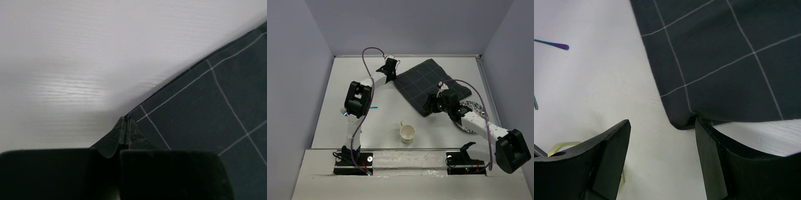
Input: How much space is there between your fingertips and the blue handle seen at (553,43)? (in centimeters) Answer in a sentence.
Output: Distance is 36.2 cm.
